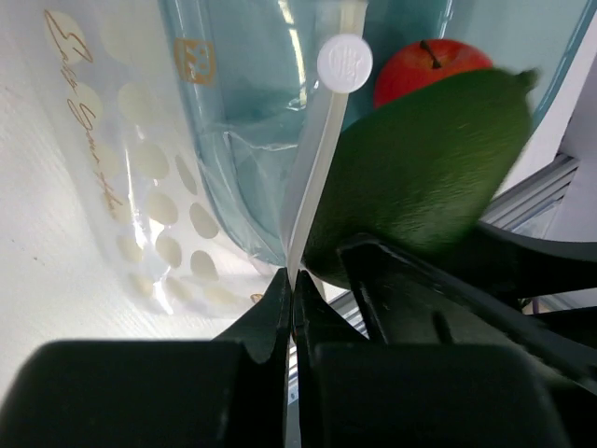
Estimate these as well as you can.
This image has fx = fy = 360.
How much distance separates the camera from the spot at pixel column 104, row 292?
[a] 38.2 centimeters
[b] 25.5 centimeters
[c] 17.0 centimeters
b
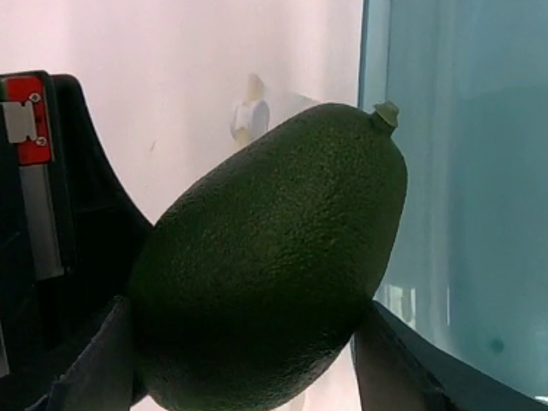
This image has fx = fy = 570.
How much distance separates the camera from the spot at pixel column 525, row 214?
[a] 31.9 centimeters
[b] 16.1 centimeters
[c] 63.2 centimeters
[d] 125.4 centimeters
a
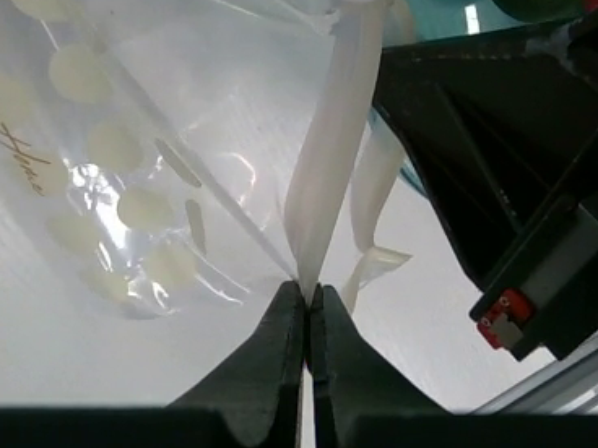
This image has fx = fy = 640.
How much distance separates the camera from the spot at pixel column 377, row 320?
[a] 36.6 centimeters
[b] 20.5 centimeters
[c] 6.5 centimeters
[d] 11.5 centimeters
a
